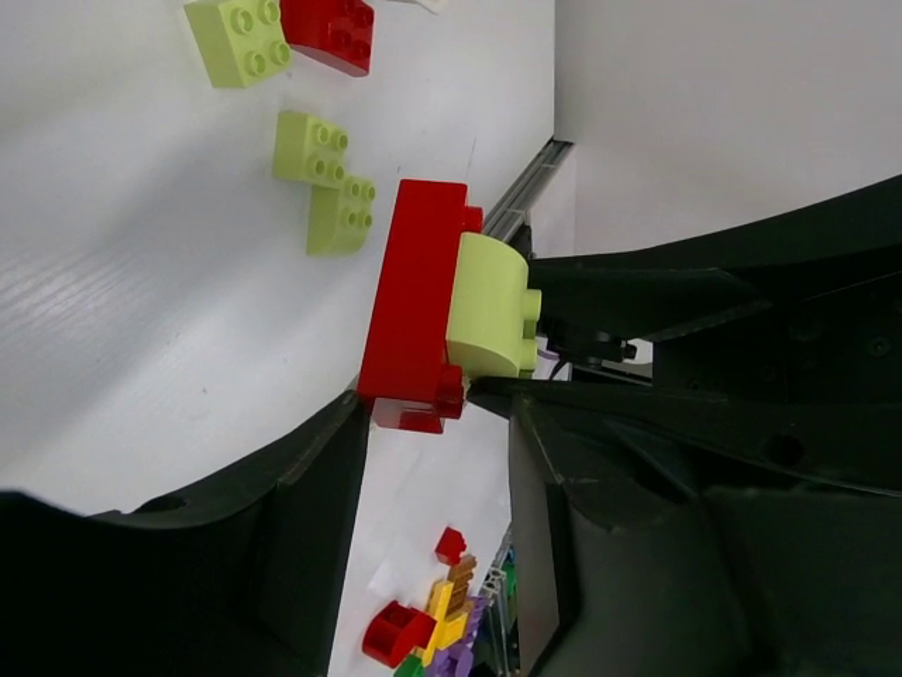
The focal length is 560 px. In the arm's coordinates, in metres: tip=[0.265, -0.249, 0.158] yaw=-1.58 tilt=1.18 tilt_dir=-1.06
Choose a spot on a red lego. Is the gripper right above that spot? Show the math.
Red lego: pixel (409, 384)
Going straight down, the gripper lands at: (87, 318)
Gap right in the image: about -0.014 m (measured parallel to the ground, though from here the point appears right of the landing spot)
Gap up in the image: about 0.013 m (measured parallel to the ground, though from here the point appears below the landing spot)
Image right, in the arm's axes = (cos(yaw), sin(yaw)) = (cos(-1.58), sin(-1.58)) = (-0.009, -1.000)
Image up, in the arm's axes = (-sin(yaw), cos(yaw)) = (1.000, -0.009)
Move = gap right * image right + gap up * image up = -0.014 * (-0.009, -1.000) + 0.013 * (1.000, -0.009) = (0.013, 0.014) m
New position = tip + move = (0.265, -0.249) + (0.013, 0.014) = (0.278, -0.235) m
Distance to move = sqrt(0.013^2 + 0.014^2) = 0.019 m
Lined up (within 0.02 m)? 0.019 < 0.02, so yes
